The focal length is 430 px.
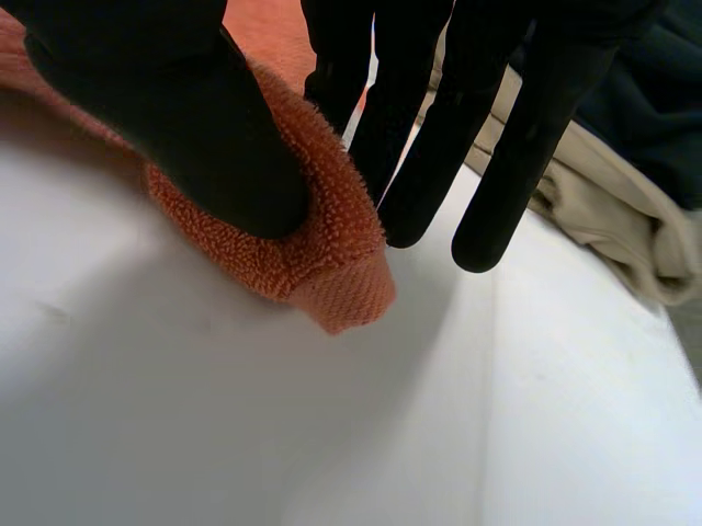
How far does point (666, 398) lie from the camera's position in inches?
8.42

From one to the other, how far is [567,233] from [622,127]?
0.067 m

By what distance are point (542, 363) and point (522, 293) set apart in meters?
0.035

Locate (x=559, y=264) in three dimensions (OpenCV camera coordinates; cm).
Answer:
(11.8, 0.3, 23.9)

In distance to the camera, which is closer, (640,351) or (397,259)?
(397,259)

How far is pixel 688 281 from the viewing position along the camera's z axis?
24.0cm

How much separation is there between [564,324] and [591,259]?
80 millimetres

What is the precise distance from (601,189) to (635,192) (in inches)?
0.66

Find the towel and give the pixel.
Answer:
(330,252)

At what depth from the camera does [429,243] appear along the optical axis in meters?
0.190

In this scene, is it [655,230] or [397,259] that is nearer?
[397,259]

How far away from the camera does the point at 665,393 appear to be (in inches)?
8.47

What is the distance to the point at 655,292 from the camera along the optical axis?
0.821 feet

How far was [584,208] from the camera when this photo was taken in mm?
252

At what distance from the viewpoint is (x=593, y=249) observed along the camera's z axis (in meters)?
0.271

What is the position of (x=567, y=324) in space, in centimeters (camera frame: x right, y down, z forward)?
(10.4, 3.1, 20.3)

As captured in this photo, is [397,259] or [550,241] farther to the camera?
[550,241]

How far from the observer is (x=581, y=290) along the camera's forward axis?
230mm
